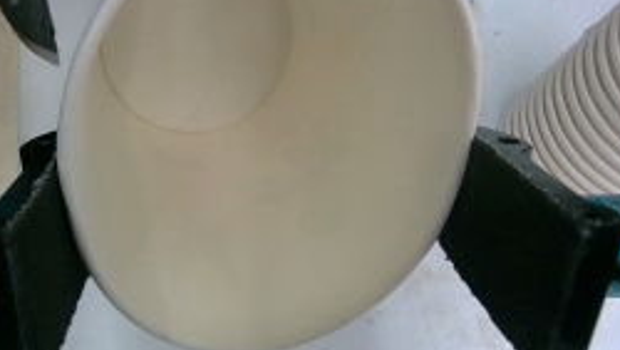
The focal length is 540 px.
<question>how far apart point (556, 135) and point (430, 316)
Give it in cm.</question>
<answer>8.1 centimetres</answer>
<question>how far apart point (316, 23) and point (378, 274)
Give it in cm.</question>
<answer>5.4 centimetres</answer>
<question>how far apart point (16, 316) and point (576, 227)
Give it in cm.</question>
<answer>7.8 centimetres</answer>
